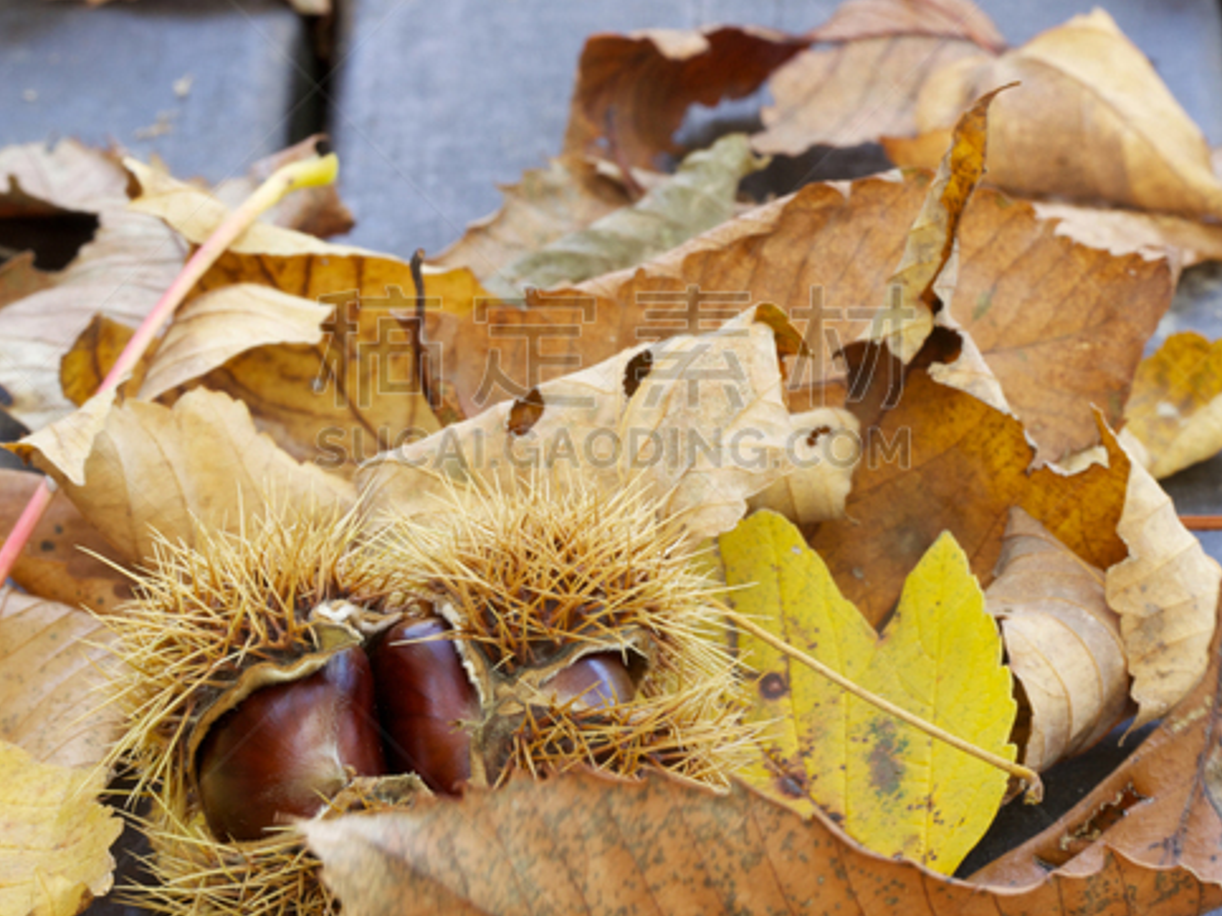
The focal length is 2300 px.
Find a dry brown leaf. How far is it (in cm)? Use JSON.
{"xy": [633, 428], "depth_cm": 31.4}
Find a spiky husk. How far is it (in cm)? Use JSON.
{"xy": [504, 636], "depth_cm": 28.8}
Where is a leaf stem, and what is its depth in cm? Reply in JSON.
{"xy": [889, 704], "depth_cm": 29.4}
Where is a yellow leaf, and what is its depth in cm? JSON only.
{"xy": [894, 666], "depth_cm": 29.9}
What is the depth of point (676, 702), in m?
0.285
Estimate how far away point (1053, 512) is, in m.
0.325
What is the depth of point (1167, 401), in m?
0.363
